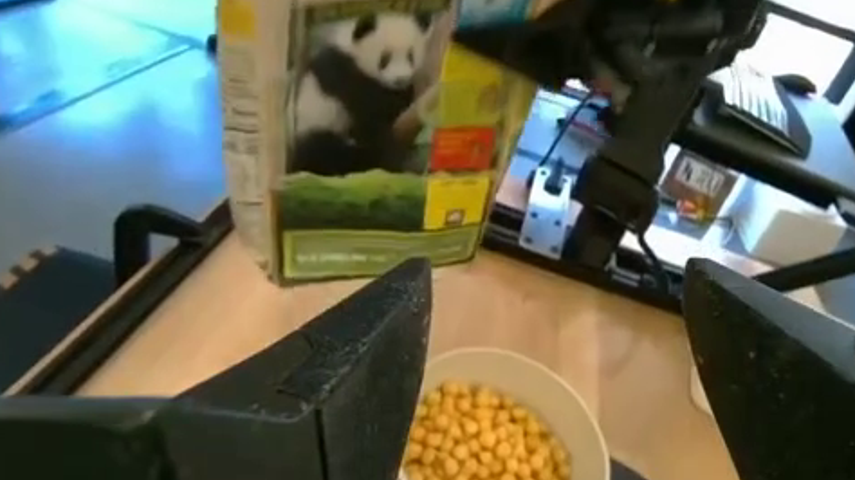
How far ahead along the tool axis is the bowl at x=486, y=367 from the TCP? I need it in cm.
27.7
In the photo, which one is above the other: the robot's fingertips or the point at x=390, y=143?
the point at x=390, y=143
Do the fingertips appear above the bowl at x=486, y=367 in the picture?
yes
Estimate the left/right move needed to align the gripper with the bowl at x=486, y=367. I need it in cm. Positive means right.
-2.3
